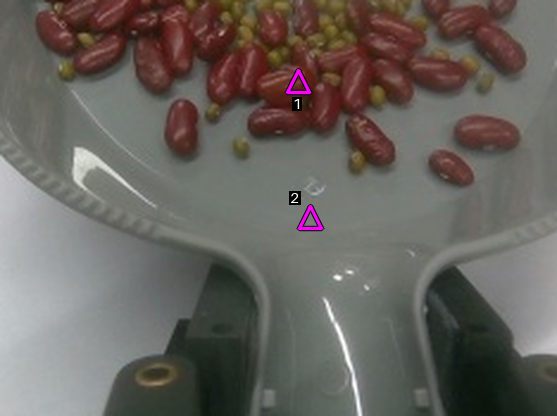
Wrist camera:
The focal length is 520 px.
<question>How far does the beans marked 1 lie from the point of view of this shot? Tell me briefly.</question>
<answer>I'd say 0.12 m.</answer>
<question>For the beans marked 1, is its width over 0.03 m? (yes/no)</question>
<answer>No.</answer>
